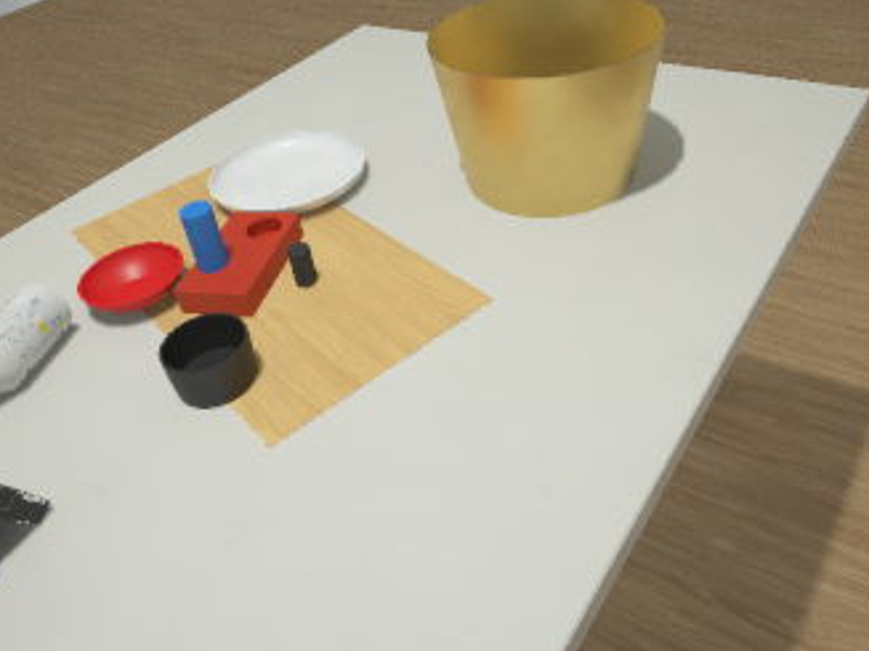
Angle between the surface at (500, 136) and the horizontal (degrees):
81
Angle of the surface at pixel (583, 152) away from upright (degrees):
9
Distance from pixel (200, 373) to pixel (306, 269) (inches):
7
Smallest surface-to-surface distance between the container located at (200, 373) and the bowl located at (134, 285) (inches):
3
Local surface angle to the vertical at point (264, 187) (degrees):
90
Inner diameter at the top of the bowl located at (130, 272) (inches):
4
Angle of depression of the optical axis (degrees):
41
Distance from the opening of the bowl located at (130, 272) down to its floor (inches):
1
